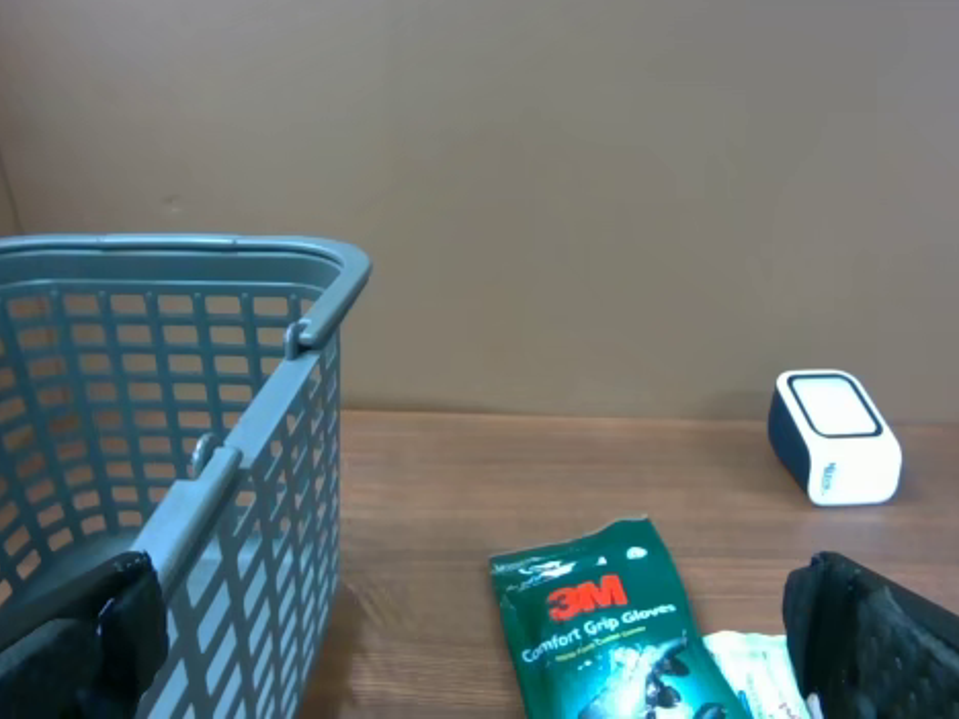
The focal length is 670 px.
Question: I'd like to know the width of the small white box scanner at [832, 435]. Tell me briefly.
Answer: Probably around 10.2cm.

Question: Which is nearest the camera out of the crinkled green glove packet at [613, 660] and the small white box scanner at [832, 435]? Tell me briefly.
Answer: The crinkled green glove packet is closest.

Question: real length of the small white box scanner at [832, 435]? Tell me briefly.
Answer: It's 14.7cm long.

